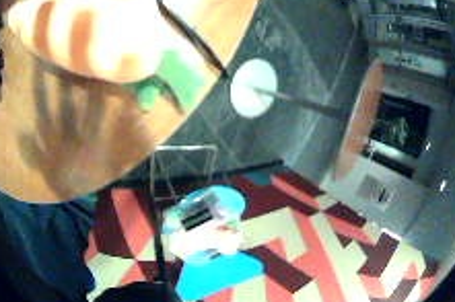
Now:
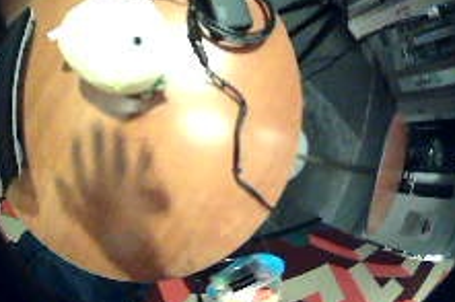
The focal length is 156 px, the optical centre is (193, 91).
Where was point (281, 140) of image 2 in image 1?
out of view
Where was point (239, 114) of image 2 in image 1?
out of view
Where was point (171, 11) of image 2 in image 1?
out of view
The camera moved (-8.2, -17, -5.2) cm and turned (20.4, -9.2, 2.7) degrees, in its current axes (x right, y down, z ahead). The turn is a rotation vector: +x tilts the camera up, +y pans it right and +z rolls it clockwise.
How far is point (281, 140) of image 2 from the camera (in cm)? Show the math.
In image 1: out of view, so can't triangulate
Depth: about 24.3 cm
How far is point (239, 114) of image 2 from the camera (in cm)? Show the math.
In image 1: out of view, so can't triangulate
Depth: about 23.3 cm
